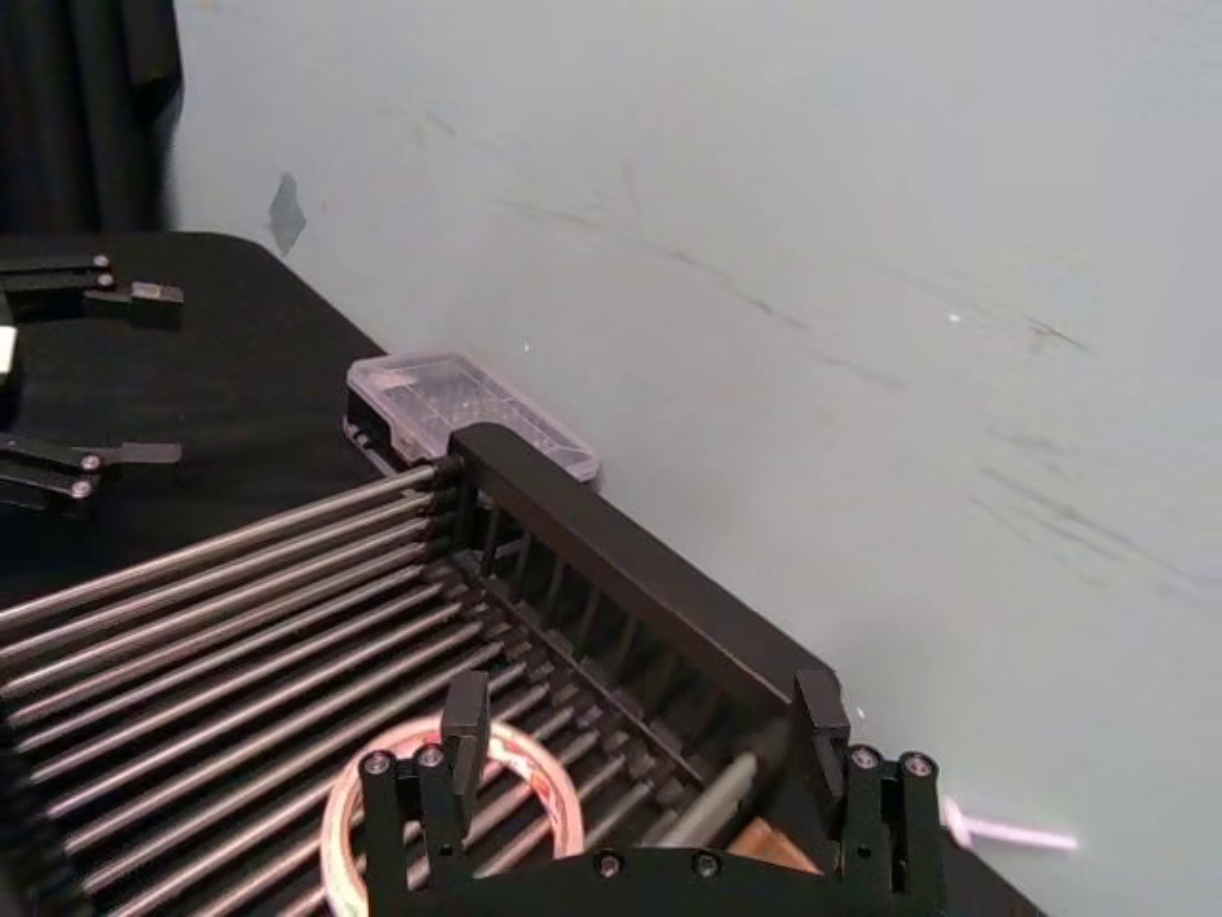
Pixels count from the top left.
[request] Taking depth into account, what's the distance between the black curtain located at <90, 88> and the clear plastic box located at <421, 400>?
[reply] Around 0.657 m.
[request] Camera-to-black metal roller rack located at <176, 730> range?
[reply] Around 0.297 m.
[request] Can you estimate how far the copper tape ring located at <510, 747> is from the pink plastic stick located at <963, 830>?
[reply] Around 0.213 m.
